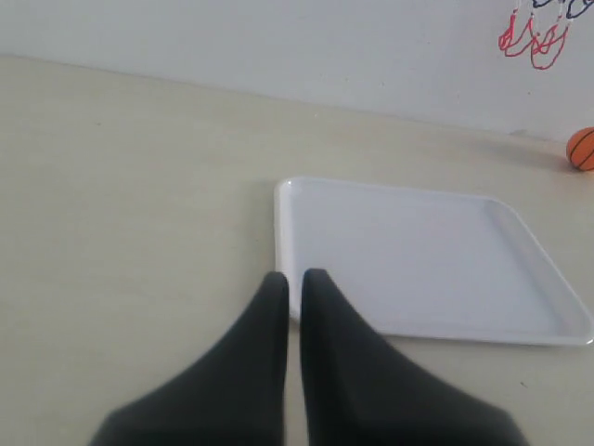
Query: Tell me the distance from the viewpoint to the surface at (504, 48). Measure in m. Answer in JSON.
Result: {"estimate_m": 0.615}
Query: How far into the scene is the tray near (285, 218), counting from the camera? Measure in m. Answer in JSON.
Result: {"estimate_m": 0.430}
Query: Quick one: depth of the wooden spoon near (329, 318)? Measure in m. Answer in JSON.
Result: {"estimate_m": null}
